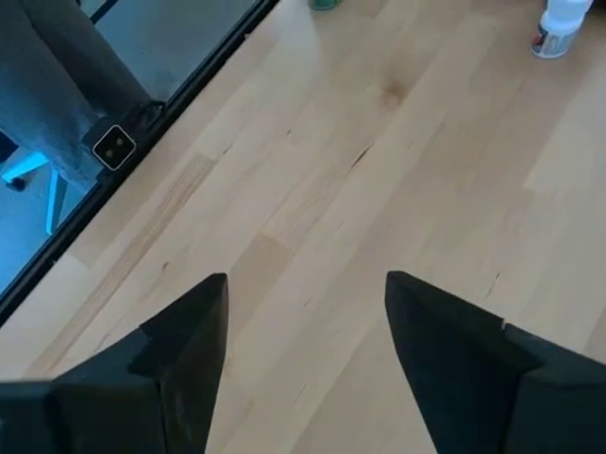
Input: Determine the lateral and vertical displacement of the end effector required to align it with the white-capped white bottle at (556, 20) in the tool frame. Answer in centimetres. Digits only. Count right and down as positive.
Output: [26.0, -10.3]
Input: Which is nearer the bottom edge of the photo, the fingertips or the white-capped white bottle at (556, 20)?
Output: the fingertips
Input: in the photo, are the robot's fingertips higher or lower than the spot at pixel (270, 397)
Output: higher
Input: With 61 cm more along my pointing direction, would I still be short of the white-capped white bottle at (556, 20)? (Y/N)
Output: N
